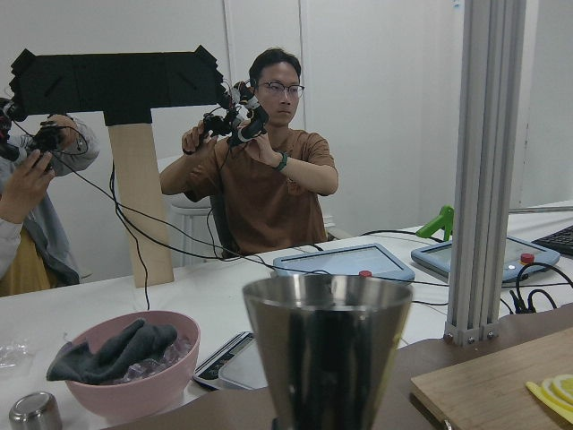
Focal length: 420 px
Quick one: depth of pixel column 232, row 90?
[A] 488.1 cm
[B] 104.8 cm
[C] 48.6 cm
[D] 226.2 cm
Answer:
[B] 104.8 cm
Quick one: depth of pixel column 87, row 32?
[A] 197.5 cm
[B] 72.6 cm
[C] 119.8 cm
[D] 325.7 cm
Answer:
[A] 197.5 cm
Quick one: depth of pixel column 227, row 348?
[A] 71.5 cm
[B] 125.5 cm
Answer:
[A] 71.5 cm
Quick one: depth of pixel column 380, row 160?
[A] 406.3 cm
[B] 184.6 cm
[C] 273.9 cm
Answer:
[C] 273.9 cm
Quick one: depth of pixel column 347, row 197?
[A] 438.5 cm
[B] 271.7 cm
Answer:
[B] 271.7 cm
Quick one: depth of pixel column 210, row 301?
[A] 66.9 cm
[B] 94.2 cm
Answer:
[B] 94.2 cm
